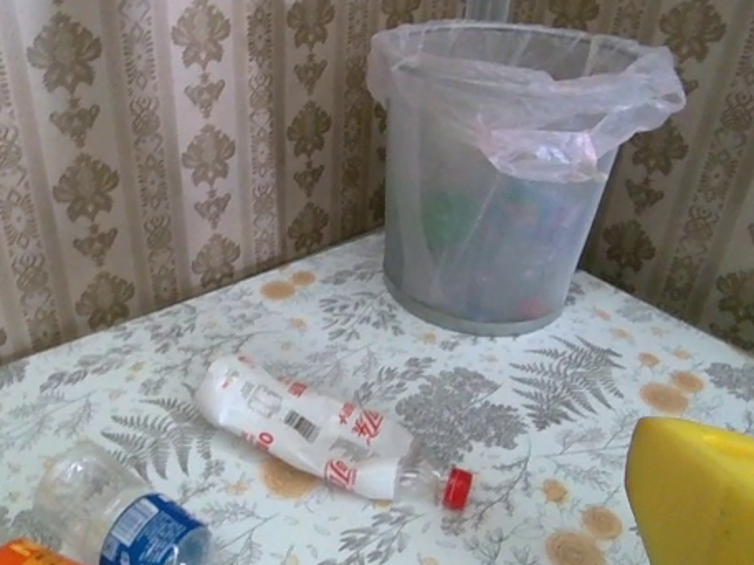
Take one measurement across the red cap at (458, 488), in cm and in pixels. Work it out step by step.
Real size: about 3.1 cm
Edge pixels: (453, 509), (463, 469)
Size in the image = sqrt((463 - 453)^2 + (509 - 469)^2) = 41 px
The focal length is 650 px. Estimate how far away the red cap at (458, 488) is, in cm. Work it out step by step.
Depth = focal length * real size / size in the image = 650 * 3.1 / 41 = 49.1 cm
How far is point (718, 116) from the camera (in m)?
0.688
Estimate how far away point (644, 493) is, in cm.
8.9
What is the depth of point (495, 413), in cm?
58.8
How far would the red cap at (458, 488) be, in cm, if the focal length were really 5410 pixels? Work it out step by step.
Depth = focal length * real size / size in the image = 5410 * 3.1 / 41 = 409.0 cm
